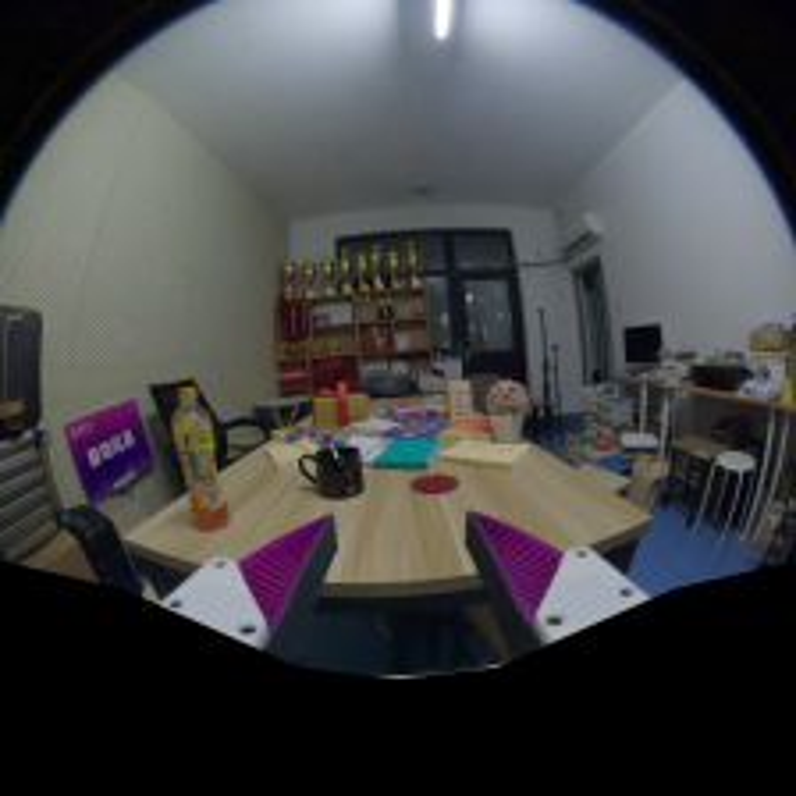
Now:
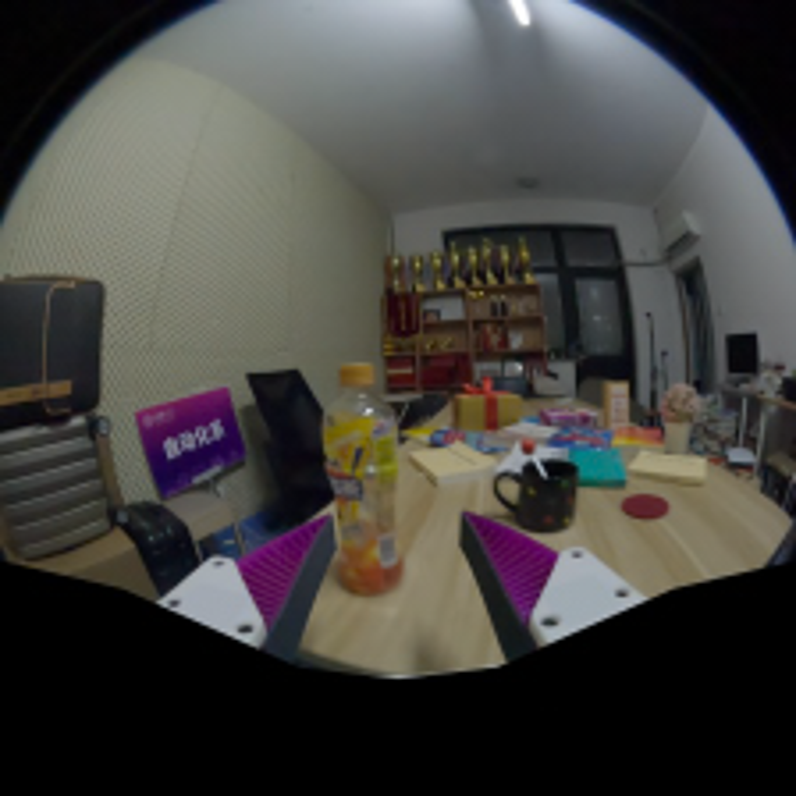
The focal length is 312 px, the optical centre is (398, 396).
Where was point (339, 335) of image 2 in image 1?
[232, 343]
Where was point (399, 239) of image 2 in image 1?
[295, 247]
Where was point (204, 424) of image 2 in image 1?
[117, 434]
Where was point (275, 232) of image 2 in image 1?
[176, 249]
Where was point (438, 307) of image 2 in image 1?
[328, 312]
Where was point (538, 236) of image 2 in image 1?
[430, 241]
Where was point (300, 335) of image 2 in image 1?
[195, 346]
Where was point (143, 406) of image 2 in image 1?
[70, 420]
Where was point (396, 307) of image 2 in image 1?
[287, 314]
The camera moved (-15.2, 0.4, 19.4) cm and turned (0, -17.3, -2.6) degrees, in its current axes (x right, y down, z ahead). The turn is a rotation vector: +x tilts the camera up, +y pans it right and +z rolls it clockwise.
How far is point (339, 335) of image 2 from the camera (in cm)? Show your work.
Same point in image 1: (232, 343)
Lens distortion: too large to triangulate
Depth by eye ≈ 263.7 cm
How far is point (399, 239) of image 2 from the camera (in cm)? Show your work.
Same point in image 1: (295, 247)
Lens distortion: too large to triangulate
Depth by eye ≈ 361.5 cm
